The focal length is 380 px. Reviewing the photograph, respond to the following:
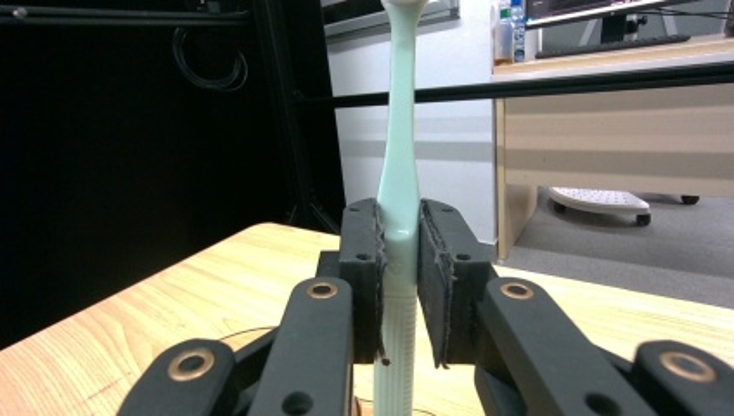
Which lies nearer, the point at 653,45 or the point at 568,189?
the point at 653,45

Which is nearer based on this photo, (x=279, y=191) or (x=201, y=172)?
(x=201, y=172)

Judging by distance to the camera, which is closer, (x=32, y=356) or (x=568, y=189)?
(x=32, y=356)

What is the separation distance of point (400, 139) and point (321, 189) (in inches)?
58.54

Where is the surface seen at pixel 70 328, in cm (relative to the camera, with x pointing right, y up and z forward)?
(-28.9, -11.8, 36.4)

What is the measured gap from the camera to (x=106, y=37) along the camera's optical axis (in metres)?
1.047

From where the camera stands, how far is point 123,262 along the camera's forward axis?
1.147 metres

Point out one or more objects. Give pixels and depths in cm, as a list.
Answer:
- toothbrush [399, 174]: 10.1 cm

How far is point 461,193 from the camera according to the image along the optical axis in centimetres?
144.5

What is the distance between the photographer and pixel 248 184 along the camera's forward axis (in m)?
1.465

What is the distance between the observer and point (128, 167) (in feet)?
3.708

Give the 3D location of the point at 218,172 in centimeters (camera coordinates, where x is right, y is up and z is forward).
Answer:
(-53.5, 12.8, 136.4)

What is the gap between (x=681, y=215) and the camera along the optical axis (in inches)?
62.96

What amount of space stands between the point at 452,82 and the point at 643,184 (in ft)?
2.183

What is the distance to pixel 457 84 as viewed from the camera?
4.092ft

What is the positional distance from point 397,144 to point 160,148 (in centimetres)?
129.4

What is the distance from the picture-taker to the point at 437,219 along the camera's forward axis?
0.095 meters

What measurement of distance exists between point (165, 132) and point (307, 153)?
1.669ft
